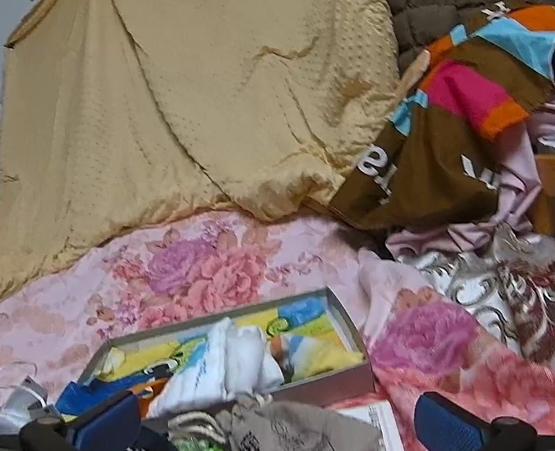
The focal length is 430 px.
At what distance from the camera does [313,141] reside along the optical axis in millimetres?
977

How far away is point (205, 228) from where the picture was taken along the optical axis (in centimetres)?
85.8

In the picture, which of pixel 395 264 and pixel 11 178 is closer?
pixel 395 264

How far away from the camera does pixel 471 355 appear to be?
1.145ft

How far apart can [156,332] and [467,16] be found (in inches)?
33.06

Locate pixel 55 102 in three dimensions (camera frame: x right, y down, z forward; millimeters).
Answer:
(-670, -400, 1159)

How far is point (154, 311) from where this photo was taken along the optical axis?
0.72 metres

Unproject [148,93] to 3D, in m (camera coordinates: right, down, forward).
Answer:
(-0.344, -0.365, 1.090)

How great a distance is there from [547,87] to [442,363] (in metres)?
0.42

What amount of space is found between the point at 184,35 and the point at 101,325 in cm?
83.7

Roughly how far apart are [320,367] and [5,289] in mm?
736

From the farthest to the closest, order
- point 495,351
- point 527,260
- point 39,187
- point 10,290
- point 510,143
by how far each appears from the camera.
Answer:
1. point 39,187
2. point 10,290
3. point 510,143
4. point 527,260
5. point 495,351

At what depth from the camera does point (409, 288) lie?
20.15 inches

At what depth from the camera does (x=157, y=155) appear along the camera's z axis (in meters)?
1.00

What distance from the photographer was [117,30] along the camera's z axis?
44.78 inches

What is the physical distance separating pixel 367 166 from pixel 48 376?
2.016 feet

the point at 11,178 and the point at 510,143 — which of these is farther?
the point at 11,178

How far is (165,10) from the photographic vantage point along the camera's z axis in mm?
1138

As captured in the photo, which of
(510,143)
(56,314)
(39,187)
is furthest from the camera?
(39,187)

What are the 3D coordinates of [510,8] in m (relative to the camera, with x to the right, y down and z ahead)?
(0.435, -0.434, 0.662)

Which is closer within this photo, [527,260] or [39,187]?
[527,260]

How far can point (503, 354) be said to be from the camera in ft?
1.02

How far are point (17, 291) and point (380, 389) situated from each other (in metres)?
0.78
